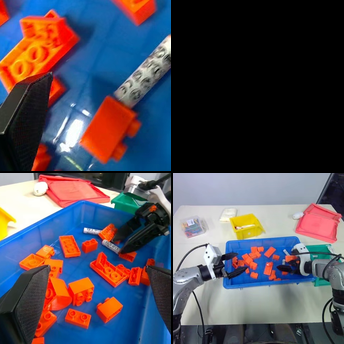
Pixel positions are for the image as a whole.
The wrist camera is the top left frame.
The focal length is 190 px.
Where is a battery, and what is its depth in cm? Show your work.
Pixel: (150, 71)
Edge pixels: (142, 62), (159, 79)
Span in pixels = √((159 − 142)² + (79 − 62)²) = 24 px
Physical span ≈ 1.4 cm
Depth = focal length × physical span ÷ span in pixels = 190 × 1.4 ÷ 24 = 11.1 cm
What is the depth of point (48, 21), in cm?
12.1
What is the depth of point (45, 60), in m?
0.13
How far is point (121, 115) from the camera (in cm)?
10.3
